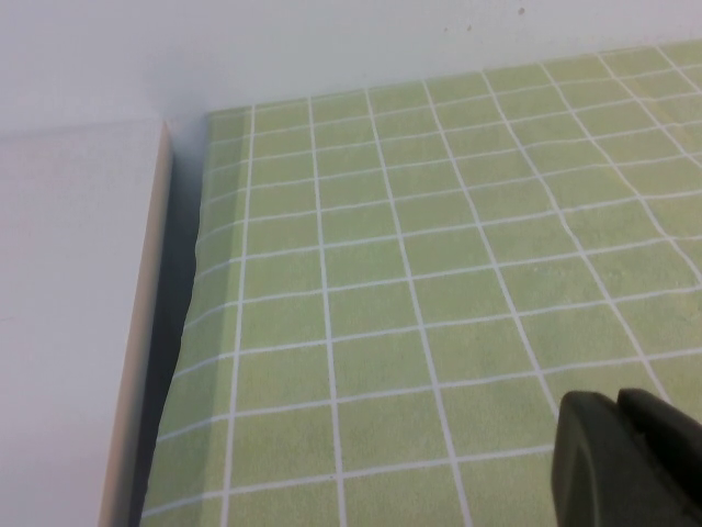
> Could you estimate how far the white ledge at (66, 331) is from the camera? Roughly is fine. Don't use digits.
Fifteen inches.
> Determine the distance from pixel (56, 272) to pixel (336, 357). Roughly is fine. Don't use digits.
Eight inches.
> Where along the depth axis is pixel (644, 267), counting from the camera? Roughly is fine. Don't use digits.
Fourteen inches.
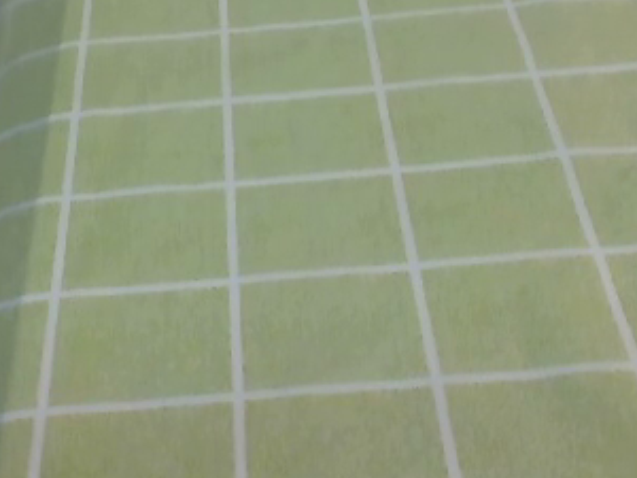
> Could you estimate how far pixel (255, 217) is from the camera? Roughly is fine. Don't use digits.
Fourteen inches.
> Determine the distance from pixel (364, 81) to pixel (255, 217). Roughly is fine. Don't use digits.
Three inches.
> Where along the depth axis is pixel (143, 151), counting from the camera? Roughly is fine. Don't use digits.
Fifteen inches.
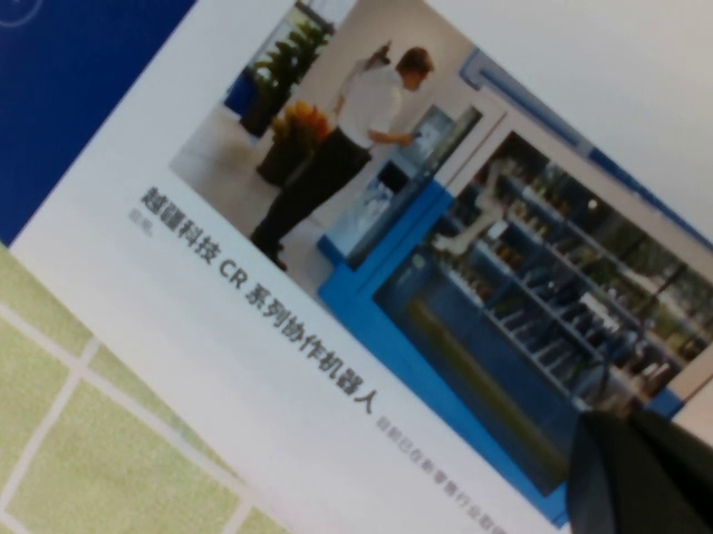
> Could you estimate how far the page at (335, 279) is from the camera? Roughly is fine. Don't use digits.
Five inches.
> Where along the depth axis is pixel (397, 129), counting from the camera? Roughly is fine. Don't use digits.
Five inches.
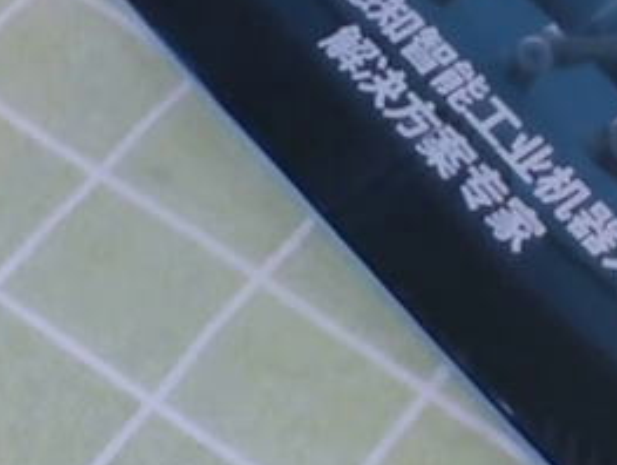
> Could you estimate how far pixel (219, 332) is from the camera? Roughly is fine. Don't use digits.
Thirteen inches.
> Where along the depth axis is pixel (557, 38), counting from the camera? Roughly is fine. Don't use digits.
Fifteen inches.
